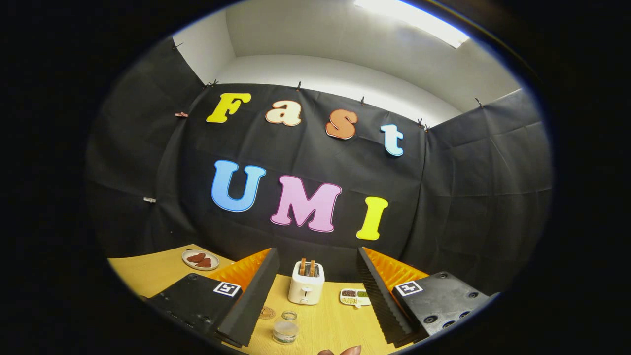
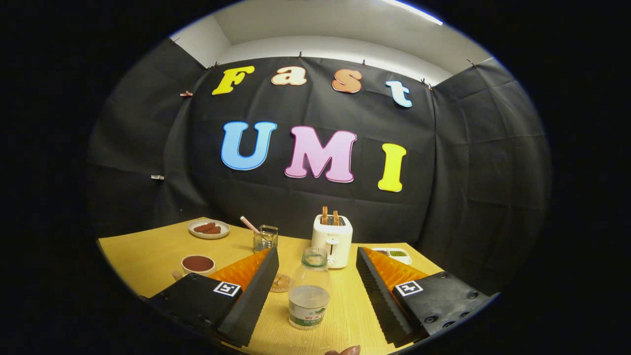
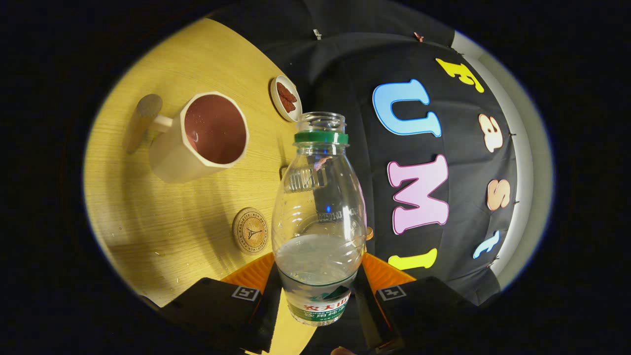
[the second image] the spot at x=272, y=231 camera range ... 521 mm
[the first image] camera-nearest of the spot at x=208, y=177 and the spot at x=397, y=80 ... The spot at x=208, y=177
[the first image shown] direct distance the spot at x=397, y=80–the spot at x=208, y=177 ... 2662 mm
